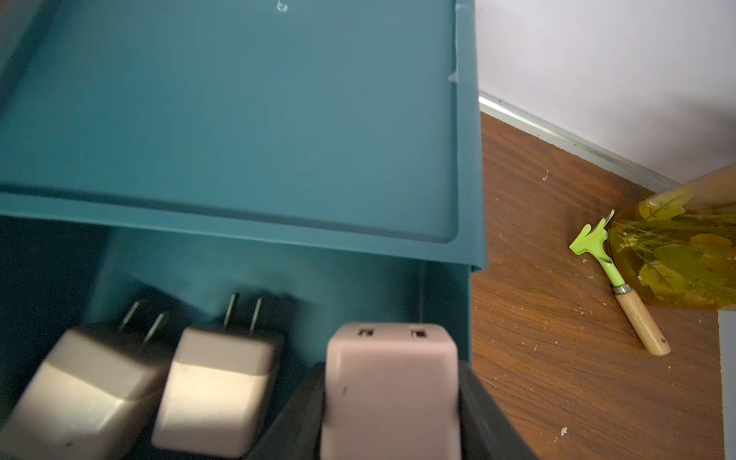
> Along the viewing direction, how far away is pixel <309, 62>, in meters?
It's 0.123 m away.
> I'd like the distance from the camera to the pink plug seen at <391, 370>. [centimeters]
7.6 cm, roughly.
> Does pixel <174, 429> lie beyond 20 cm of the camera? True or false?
false
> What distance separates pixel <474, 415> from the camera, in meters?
Roughly 0.069 m.
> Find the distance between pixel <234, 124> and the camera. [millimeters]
Looks like 105 mm.
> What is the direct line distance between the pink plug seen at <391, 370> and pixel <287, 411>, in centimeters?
3.0 cm
